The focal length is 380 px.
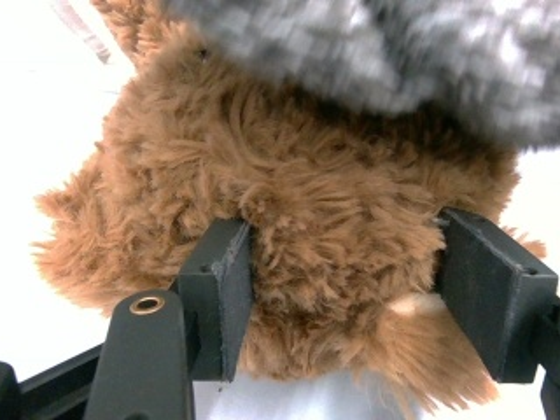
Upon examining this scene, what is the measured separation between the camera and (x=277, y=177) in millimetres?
89

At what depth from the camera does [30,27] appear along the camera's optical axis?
33.4cm

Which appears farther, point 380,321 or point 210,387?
point 210,387

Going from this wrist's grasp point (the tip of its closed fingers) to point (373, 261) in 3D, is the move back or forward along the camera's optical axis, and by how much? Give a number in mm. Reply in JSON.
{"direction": "back", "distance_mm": 27}

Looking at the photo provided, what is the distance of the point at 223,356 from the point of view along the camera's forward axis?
0.07 m

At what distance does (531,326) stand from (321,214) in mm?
47

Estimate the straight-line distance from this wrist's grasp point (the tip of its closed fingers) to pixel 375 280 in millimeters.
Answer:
27

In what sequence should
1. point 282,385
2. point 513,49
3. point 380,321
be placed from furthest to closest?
point 282,385, point 380,321, point 513,49

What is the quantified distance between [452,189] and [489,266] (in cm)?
2.6

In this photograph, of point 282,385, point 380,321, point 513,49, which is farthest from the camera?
point 282,385

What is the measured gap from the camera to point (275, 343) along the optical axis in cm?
9.3

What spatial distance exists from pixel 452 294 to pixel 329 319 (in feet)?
0.10

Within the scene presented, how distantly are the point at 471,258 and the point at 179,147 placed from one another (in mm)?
72

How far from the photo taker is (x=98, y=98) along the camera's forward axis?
26.8 centimetres

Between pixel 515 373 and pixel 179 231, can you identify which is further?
pixel 179 231

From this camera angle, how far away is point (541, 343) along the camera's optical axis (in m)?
0.06

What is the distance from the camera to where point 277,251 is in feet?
0.29

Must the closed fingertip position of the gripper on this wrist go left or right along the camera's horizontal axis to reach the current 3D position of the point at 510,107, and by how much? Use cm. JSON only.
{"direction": "right", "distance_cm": 2.5}

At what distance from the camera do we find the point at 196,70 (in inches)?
3.84

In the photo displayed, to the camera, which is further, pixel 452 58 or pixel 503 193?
pixel 503 193

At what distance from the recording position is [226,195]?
0.09 m

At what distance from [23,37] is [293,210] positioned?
0.34m

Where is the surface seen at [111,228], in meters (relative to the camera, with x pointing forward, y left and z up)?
(0.100, 0.042, -0.005)

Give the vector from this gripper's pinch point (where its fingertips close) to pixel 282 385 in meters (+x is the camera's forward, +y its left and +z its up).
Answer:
(0.035, 0.019, -0.060)

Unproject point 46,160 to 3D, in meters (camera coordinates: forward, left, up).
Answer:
(0.233, 0.135, 0.029)

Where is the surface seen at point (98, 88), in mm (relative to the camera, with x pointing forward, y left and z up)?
(274, 124, 84)
